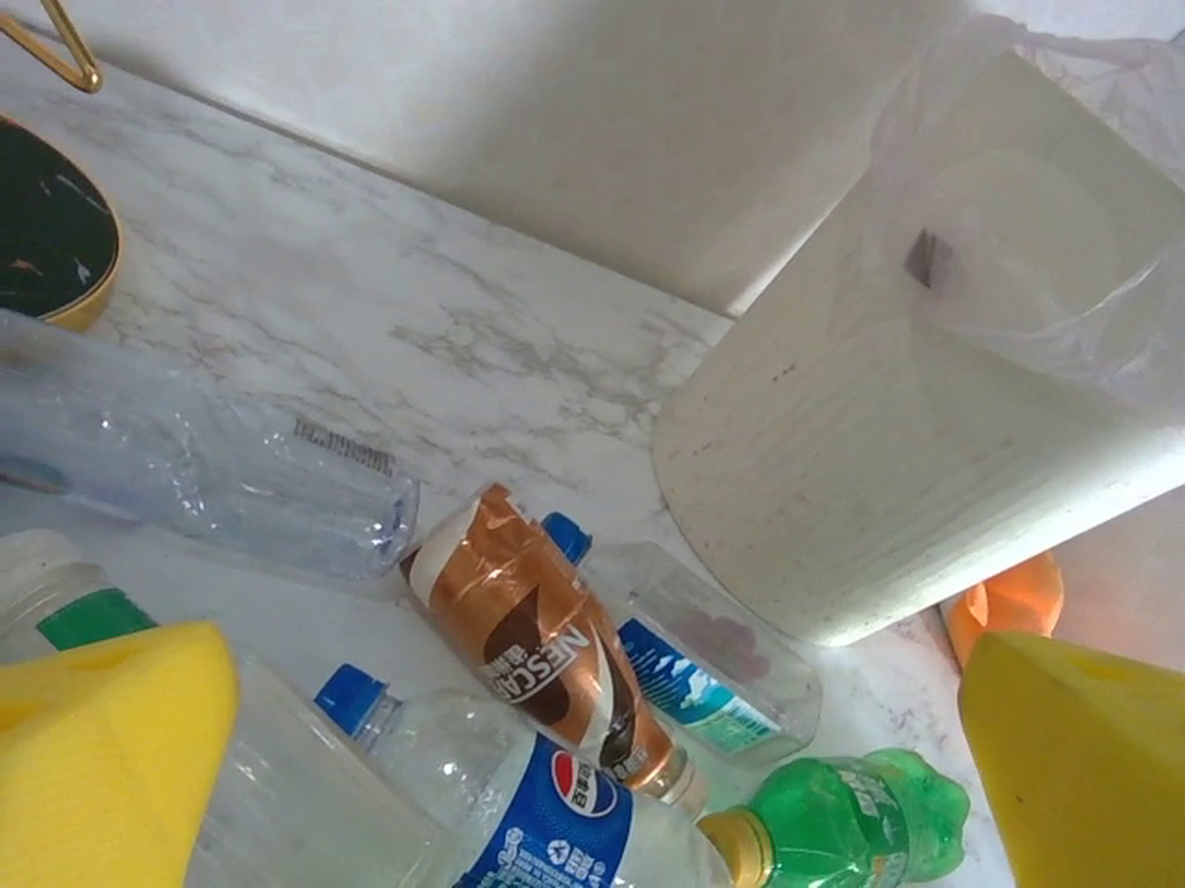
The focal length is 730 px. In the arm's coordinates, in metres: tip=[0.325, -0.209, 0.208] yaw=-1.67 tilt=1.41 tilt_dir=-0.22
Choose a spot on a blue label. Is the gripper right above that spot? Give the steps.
Blue label: at (561, 837)
Spot straight below the gripper: below the image
Offset right in the image ≈ 0.084 m
Offset up in the image ≈ 0.037 m
Image right, in the arm's axes = (cos(yaw), sin(yaw)) = (cos(-1.67), sin(-1.67)) = (-0.099, -0.995)
Image up, in the arm's axes = (-sin(yaw), cos(yaw)) = (0.995, -0.099)
Move = offset right × image right + offset up × image up = 0.084 × (-0.099, -0.995) + 0.037 × (0.995, -0.099) = (0.028, -0.087) m
New position = tip + move = (0.325, -0.209) + (0.028, -0.087) = (0.353, -0.296) m
Distance to move = √(0.028² + (-0.087)²) = 0.091 m
Lined up (within 0.02 m)? 0.091 ≥ 0.02, so no
